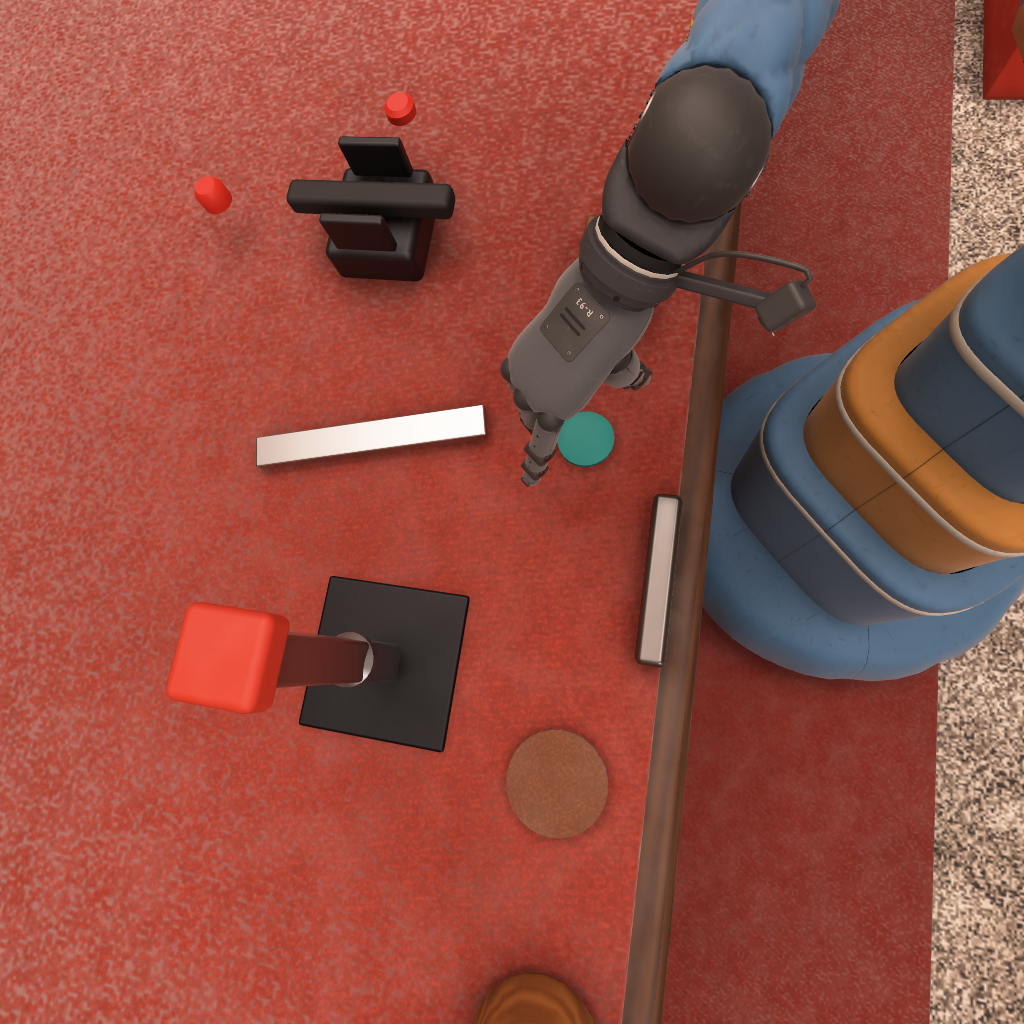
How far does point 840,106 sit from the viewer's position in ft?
4.706

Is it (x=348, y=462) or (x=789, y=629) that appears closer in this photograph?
(x=348, y=462)

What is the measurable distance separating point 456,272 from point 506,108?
191mm

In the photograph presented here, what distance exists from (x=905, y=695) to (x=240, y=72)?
1355 millimetres

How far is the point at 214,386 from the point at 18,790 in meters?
0.407

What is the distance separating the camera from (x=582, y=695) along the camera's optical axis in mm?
535

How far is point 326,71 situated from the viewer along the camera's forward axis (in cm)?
72.4

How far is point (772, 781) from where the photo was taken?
45.59 inches

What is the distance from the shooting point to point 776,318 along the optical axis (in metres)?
0.361

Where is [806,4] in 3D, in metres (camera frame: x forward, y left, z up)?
(0.332, -0.148, 0.256)

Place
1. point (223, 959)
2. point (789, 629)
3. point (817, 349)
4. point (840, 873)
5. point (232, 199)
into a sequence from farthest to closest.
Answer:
point (817, 349)
point (840, 873)
point (789, 629)
point (232, 199)
point (223, 959)

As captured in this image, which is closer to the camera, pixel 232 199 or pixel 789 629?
pixel 232 199

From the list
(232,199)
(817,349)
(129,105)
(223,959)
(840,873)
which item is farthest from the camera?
(817,349)

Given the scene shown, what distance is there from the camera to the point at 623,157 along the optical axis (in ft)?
1.172

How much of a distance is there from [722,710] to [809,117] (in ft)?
4.188

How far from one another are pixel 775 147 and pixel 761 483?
3.108 feet

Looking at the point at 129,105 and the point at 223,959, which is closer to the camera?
the point at 223,959

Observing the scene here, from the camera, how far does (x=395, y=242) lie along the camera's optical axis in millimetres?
605

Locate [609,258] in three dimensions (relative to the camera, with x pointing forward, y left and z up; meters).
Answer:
(0.378, -0.056, 0.146)

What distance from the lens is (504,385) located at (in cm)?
60.7

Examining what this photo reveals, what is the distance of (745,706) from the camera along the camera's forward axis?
3.911ft

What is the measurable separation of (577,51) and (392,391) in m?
0.407

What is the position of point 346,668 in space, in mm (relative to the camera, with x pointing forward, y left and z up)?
(450, 113, -107)
